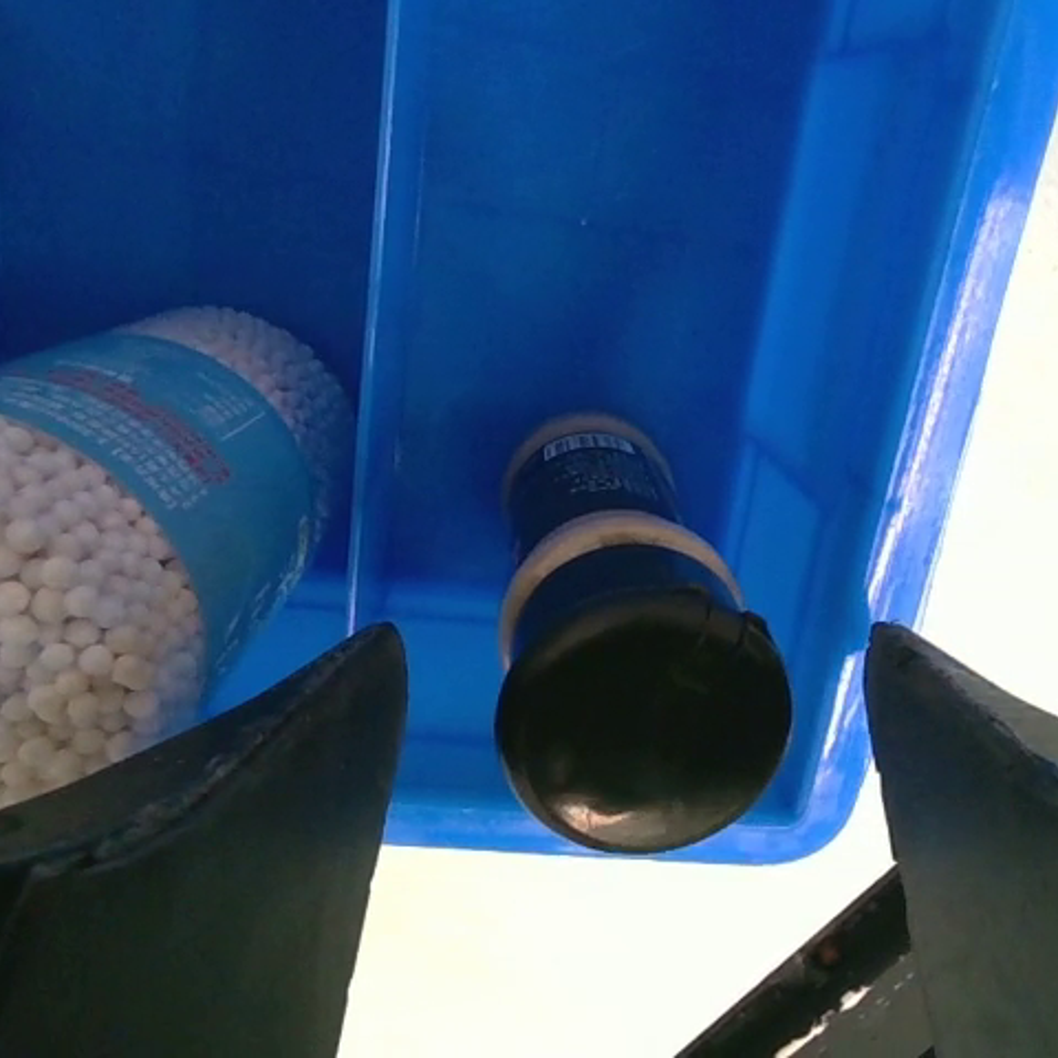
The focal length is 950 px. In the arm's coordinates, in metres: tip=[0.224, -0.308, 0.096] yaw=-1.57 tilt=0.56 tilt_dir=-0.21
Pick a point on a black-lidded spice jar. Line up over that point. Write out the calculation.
Black-lidded spice jar: at (642, 706)
Going straight down, the gripper lands at: (634, 644)
Offset right in the image ≈ -0.003 m
Offset up in the image ≈ 0.006 m (as if seen from straight overhead; perspective puts the point's pixel below the landing spot)
Image right, in the arm's axes = (cos(yaw), sin(yaw)) = (cos(-1.57), sin(-1.57)) = (0.001, -1.000)
Image up, in the arm's axes = (-sin(yaw), cos(yaw)) = (1.000, 0.001)
Move = offset right × image right + offset up × image up = -0.003 × (0.001, -1.000) + 0.006 × (1.000, 0.001) = (0.006, 0.003) m
Goal = tip + move = (0.224, -0.308) + (0.006, 0.003) = (0.230, -0.305) m
Distance to move = √(0.006² + 0.003²) = 0.007 m
Lined up before the move (within 0.02 m)? 0.007 < 0.02, so yes
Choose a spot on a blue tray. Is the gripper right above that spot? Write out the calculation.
Blue tray: at (940, 329)
Going straight down, the gripper lands at: (634, 644)
Offset right in the image ≈ 0.045 m
Offset up in the image ≈ 0.049 m
Image right, in the arm's axes = (cos(yaw), sin(yaw)) = (cos(-1.57), sin(-1.57)) = (0.001, -1.000)
Image up, in the arm's axes = (-sin(yaw), cos(yaw)) = (1.000, 0.001)
Move = offset right × image right + offset up × image up = 0.045 × (0.001, -1.000) + 0.049 × (1.000, 0.001) = (0.049, -0.045) m
Goal = tip + move = (0.224, -0.308) + (0.049, -0.045) = (0.273, -0.353) m
Distance to move = √(0.049² + (-0.045)²) = 0.067 m
Lined up (within 0.02 m)? 0.067 ≥ 0.02, so no
